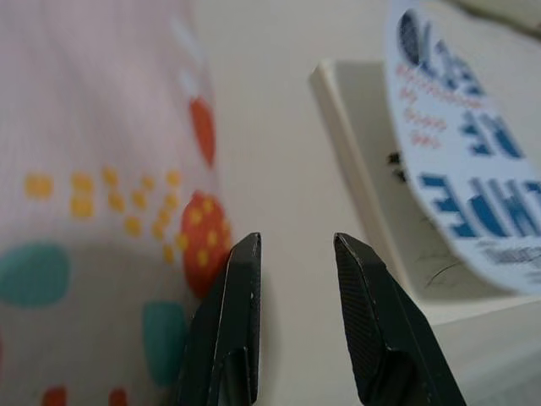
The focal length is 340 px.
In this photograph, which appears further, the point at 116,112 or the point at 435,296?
the point at 435,296

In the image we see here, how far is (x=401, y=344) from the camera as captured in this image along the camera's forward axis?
6.7cm

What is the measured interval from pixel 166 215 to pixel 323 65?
8.22 inches

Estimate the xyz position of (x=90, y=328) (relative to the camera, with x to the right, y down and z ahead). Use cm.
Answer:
(-3.4, 2.4, 6.5)

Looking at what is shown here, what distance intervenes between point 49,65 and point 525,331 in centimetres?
25.4

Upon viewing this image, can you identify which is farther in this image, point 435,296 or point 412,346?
point 435,296

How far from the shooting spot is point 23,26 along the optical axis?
78mm

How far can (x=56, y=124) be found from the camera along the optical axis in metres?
0.073

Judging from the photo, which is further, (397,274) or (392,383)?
(397,274)

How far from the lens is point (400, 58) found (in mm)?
213

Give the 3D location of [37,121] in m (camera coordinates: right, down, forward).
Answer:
(-0.048, -0.016, 0.070)

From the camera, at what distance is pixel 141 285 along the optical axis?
0.074 metres

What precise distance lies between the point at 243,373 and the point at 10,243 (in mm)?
49

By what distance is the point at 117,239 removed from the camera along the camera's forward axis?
0.074 meters

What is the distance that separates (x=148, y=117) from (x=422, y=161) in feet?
0.488

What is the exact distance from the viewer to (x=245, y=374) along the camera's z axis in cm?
6.9

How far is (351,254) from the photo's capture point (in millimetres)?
93

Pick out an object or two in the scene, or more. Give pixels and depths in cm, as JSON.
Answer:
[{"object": "blue-lettered sheet", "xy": [461, 195], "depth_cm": 19.0}]
